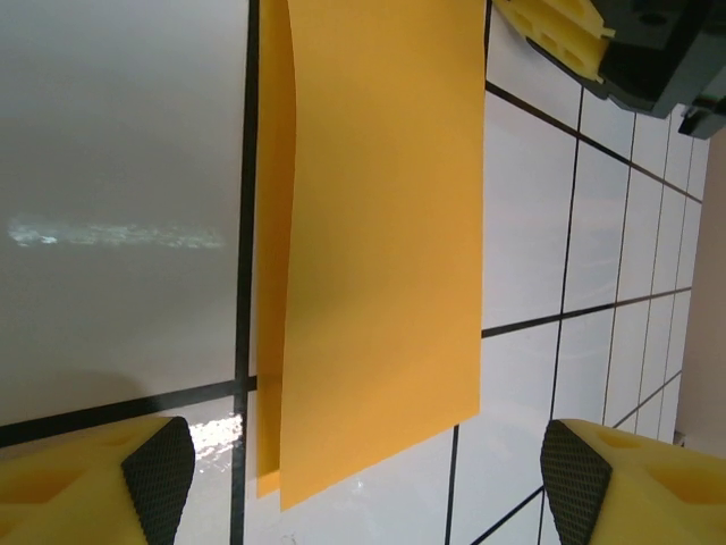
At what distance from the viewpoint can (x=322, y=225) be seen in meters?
0.12

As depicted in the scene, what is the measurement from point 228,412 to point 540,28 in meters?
0.16

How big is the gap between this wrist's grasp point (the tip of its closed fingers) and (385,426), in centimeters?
6.0

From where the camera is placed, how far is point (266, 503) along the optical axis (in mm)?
120

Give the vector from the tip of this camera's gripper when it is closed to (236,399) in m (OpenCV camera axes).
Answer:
(-0.032, -0.004, 0.017)

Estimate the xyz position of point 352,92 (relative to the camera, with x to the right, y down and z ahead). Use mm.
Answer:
(-2, -52, 127)

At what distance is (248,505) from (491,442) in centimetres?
12.9

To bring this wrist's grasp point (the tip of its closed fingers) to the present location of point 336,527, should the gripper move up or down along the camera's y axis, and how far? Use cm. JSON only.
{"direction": "down", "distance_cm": 4.5}

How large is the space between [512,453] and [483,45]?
18.8 cm

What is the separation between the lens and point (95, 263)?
8.6 centimetres

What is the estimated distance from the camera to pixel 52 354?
8.2cm

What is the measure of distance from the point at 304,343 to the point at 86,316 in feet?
0.18

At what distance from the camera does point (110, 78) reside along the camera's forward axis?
0.08 metres

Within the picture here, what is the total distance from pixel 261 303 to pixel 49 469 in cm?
5.5

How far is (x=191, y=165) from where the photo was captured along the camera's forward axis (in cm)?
9.7

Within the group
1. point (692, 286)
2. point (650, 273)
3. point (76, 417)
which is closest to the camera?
point (76, 417)

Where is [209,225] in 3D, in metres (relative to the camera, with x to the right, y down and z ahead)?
(-0.034, -0.011, 0.101)

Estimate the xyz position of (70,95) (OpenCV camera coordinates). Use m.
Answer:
(-0.052, -0.032, 0.080)

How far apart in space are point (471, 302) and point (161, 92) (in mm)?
133

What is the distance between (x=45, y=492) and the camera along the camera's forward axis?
0.07 meters

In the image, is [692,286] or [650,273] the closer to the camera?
[650,273]

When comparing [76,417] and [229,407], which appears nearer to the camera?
[76,417]

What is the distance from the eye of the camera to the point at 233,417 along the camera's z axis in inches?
4.36

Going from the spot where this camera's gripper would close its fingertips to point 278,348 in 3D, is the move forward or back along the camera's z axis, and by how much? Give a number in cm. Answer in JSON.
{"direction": "forward", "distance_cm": 2.4}

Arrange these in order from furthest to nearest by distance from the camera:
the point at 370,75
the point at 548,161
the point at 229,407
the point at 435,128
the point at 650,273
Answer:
the point at 650,273 → the point at 548,161 → the point at 435,128 → the point at 370,75 → the point at 229,407

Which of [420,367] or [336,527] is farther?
[420,367]

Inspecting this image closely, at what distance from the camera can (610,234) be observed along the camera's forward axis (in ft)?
0.98
